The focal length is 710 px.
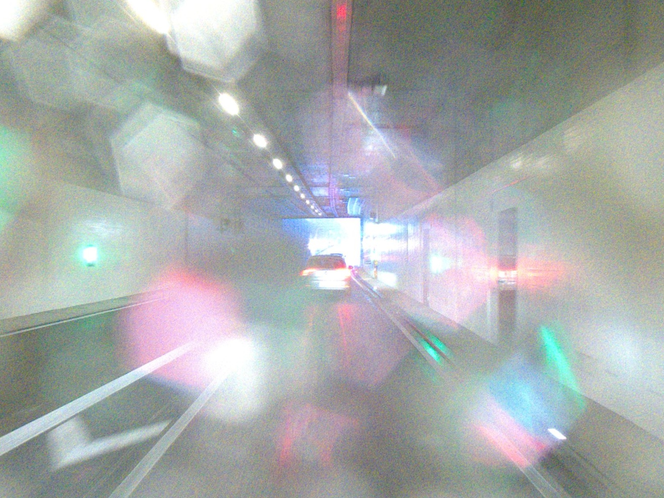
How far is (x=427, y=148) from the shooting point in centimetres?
2140

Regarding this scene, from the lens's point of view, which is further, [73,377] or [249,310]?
[249,310]

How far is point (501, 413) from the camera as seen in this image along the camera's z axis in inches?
271

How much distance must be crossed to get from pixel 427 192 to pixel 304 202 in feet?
100

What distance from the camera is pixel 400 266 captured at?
95.8 ft

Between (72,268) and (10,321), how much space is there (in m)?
4.12

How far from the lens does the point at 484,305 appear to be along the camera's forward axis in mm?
13241

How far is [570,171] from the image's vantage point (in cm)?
843

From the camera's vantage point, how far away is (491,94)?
12.7m

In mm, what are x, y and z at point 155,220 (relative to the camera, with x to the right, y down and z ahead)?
(-6487, -996, 25987)

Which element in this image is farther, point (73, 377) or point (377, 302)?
point (377, 302)

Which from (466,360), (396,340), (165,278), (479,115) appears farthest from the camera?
(165,278)

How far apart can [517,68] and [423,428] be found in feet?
21.6

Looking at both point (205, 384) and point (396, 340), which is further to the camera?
point (396, 340)

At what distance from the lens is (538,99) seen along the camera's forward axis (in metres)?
9.89

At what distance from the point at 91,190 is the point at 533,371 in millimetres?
14055

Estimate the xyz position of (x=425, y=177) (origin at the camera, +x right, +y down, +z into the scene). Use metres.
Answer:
(2.84, -2.05, 21.62)

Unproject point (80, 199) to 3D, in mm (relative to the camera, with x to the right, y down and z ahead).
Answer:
(-6658, -1249, 18619)

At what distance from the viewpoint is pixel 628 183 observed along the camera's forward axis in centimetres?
693

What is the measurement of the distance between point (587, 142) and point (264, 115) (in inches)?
476

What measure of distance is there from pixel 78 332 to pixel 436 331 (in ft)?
22.7

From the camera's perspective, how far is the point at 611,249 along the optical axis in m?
7.28

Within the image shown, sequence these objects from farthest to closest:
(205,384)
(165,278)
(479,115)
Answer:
(165,278)
(479,115)
(205,384)
